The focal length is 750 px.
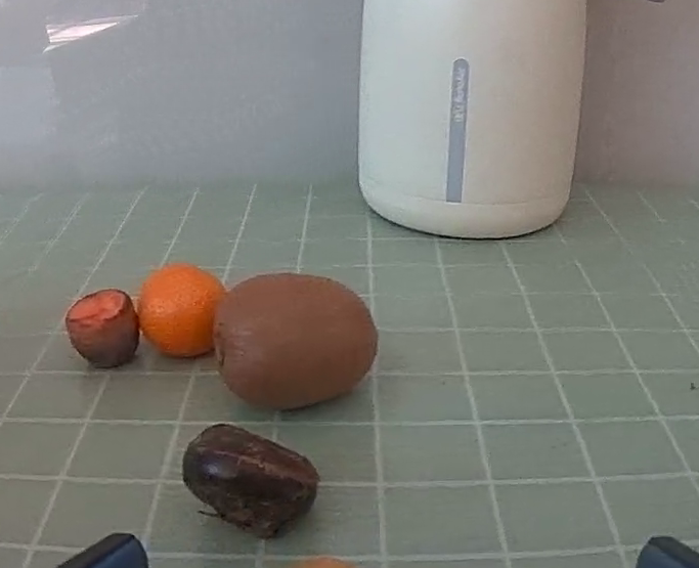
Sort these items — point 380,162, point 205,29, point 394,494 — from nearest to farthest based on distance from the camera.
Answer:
point 394,494, point 380,162, point 205,29

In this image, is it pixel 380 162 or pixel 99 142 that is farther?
pixel 99 142

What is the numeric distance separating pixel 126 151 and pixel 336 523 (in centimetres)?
38.7

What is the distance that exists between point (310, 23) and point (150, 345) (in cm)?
27.4

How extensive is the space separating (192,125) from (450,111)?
214 millimetres

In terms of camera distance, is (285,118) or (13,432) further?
(285,118)

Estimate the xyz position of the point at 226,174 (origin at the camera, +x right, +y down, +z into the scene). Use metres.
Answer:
(-0.089, -0.080, 0.544)

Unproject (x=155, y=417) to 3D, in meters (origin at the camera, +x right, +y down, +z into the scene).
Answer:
(-0.074, 0.050, 0.281)

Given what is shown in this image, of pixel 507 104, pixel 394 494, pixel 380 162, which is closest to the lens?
pixel 394 494

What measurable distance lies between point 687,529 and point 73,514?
202 millimetres

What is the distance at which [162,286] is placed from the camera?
308mm

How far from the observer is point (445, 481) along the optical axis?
0.809ft

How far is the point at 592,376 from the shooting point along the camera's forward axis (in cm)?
30.3

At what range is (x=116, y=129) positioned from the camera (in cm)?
53.1

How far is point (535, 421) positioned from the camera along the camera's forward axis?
27.6cm

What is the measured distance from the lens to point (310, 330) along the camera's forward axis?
267 millimetres

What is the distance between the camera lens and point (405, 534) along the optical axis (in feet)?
0.74

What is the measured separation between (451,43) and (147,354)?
0.22 m

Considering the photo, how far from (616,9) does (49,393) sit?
0.43 metres

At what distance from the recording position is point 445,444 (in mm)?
265

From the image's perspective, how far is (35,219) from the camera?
0.46m

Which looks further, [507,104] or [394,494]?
[507,104]

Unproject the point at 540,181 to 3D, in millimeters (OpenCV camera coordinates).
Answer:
(107, -59, 418)
